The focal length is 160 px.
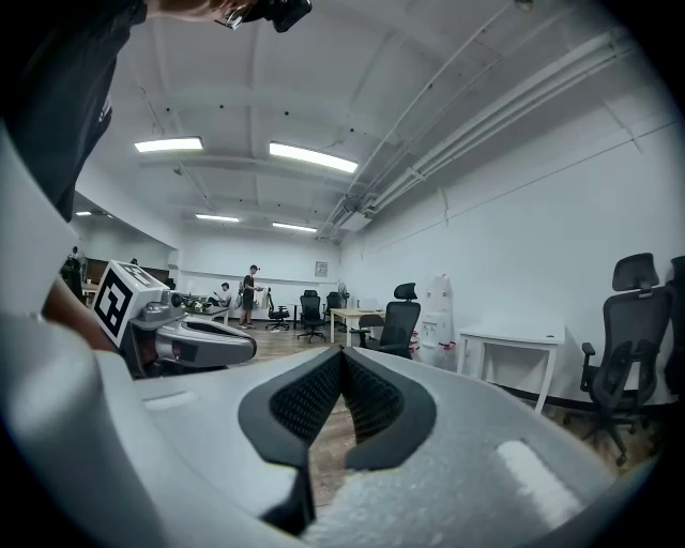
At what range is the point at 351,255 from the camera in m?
4.876

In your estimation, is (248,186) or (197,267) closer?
(248,186)

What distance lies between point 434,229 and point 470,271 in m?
0.844

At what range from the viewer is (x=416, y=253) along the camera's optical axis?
2.480m

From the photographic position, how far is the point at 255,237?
4.974m

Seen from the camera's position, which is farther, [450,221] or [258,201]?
[258,201]

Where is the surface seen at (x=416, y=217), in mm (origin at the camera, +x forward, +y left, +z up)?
(2513, -1269, 886)

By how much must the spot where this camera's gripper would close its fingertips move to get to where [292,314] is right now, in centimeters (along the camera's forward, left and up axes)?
(480.5, 155.4, -134.7)

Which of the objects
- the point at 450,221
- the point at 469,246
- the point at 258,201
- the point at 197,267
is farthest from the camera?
the point at 197,267

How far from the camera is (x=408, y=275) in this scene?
2616mm

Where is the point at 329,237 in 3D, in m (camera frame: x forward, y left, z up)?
(5.370, 0.430, 1.121)

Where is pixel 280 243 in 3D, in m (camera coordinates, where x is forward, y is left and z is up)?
(5.243, 2.066, 0.907)

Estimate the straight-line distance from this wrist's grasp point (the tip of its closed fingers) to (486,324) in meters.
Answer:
1.935

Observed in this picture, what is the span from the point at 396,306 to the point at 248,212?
4.251 metres

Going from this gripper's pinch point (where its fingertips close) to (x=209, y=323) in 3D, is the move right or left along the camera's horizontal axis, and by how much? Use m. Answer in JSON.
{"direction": "left", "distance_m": 0.163}

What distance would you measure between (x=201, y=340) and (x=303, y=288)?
536.9 cm

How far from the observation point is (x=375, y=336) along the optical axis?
333.7 centimetres

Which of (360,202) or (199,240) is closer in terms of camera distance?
(360,202)

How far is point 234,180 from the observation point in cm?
296.1

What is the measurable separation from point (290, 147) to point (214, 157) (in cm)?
171.7

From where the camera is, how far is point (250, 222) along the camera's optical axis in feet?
15.052

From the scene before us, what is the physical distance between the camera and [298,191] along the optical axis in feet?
11.442

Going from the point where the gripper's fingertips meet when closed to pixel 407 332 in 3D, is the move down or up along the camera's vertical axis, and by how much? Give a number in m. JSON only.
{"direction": "down", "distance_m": 0.534}

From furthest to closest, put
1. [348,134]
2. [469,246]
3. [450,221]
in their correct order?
1. [348,134]
2. [450,221]
3. [469,246]

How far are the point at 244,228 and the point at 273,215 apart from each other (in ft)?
5.400

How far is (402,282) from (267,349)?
2697mm

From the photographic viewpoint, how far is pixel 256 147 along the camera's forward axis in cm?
221.7
